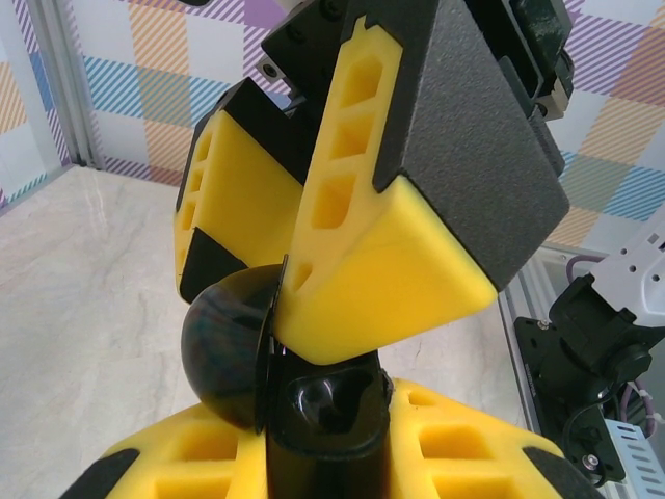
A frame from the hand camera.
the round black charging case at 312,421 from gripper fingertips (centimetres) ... 3
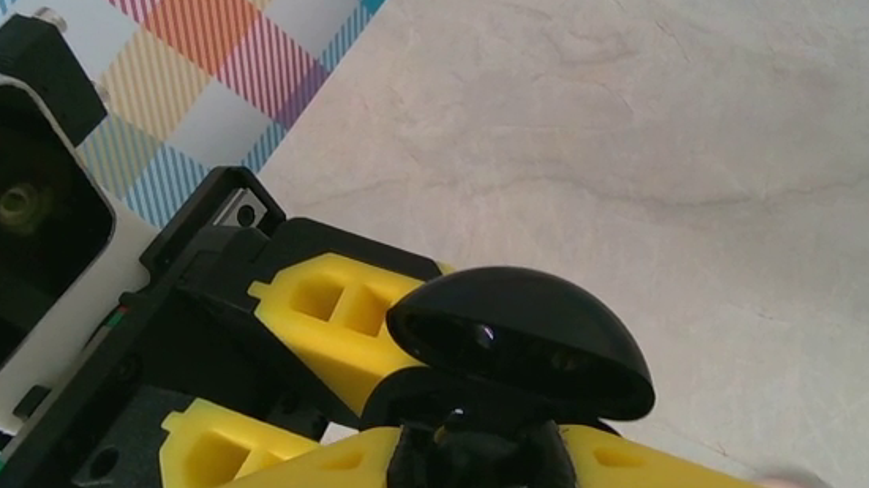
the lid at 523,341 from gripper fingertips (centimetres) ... 2
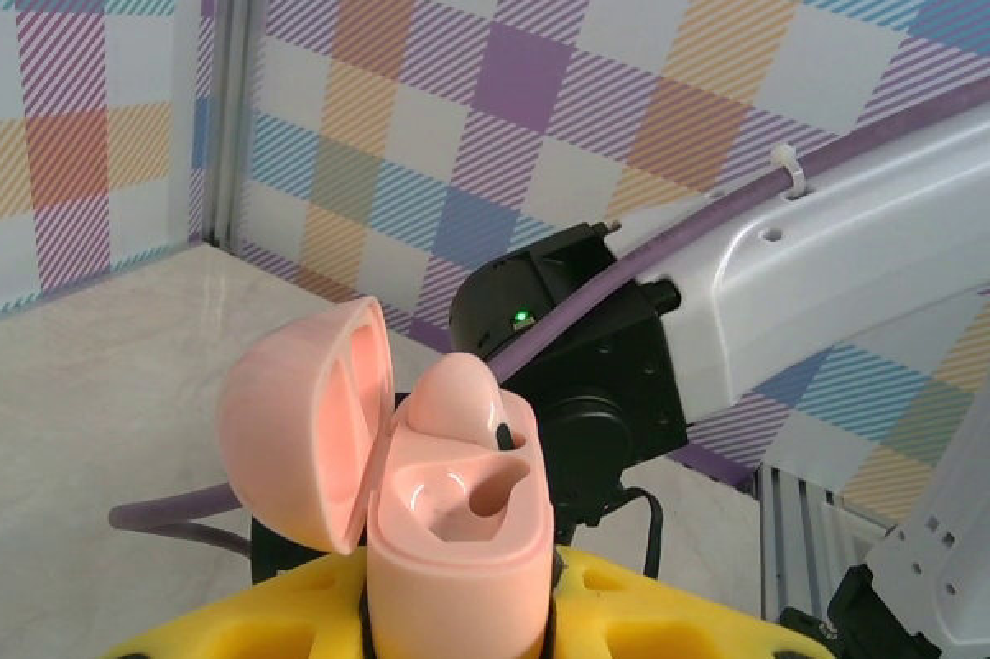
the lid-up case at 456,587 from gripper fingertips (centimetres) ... 3
